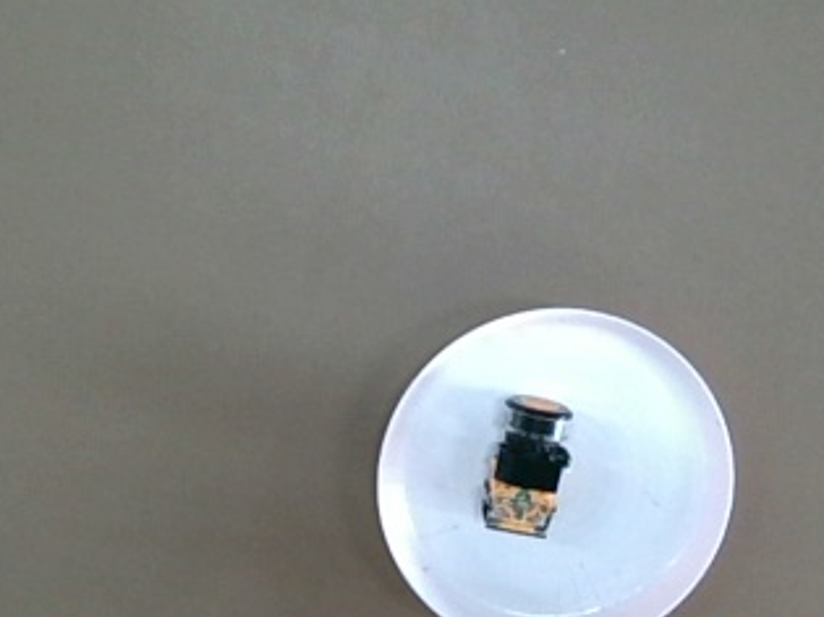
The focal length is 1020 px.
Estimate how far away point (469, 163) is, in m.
0.514
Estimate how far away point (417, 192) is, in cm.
51.5
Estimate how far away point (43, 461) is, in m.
0.535
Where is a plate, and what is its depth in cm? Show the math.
Position in the image: (636, 529)
Edges: (430, 607), (681, 356)
Size in the image = sqrt((681 - 430)**2 + (607 - 356)**2) = 355 px
True size ~ 18.6 cm
Distance from the camera = focal length * true size / size in the image = 1020 * 18.6 / 355 = 53.4 cm
